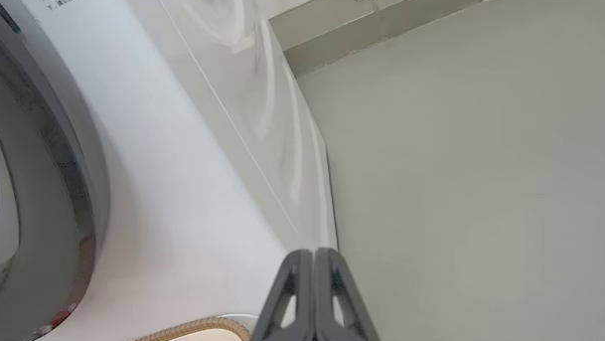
- nearer the camera? the spot at pixel (548, 221) or the spot at pixel (121, 302)
Answer in a sentence.
- The spot at pixel (121, 302) is in front.
- How far does the spot at pixel (578, 47) lie from the point of view of this shot? I need it in centimetres. Tell me briefly.
- Depth: 79.2cm.
- From the camera's viewpoint, is the spot at pixel (531, 18) closer in than the spot at pixel (162, 258)?
- Nope
- Distance of the spot at pixel (62, 312) from the lens? I need it in centimetres. Answer in a sentence.
- Its depth is about 43.5cm.
